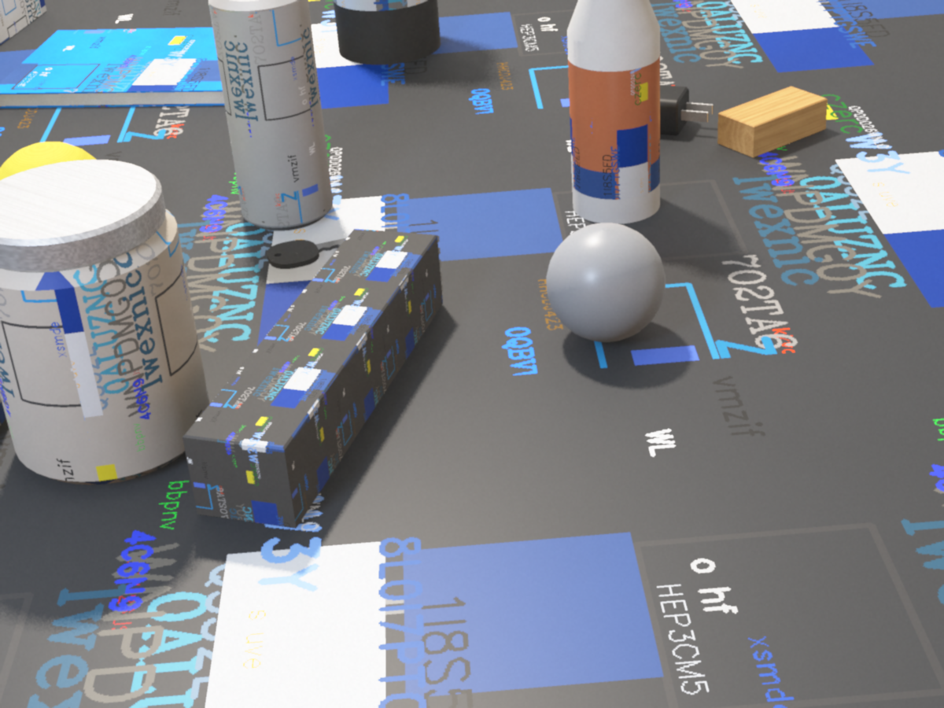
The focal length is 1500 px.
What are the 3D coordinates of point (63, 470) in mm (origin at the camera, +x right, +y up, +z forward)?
(-174, -49, 637)

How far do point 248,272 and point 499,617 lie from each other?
0.32 meters

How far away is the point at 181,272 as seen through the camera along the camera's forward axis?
63.5cm

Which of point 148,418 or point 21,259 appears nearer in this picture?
point 21,259

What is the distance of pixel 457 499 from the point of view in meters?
0.62

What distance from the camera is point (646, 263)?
0.69 metres

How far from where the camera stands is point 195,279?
80.7cm

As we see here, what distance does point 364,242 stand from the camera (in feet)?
2.43

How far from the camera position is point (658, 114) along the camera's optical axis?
816 mm

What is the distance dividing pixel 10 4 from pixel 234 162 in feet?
1.46

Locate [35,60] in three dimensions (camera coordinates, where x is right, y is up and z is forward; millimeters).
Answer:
(-321, 216, 1102)

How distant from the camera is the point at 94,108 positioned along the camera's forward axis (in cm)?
104.1

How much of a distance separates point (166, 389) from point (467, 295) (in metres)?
0.19

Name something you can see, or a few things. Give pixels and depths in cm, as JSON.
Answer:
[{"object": "jar", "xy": [95, 323], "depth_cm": 60.2}, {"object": "ball", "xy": [606, 282], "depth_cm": 68.6}]

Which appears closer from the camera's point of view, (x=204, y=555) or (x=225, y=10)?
(x=204, y=555)

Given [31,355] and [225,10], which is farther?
[225,10]

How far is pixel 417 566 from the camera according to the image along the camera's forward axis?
1.917ft

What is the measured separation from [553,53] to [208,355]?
444 mm
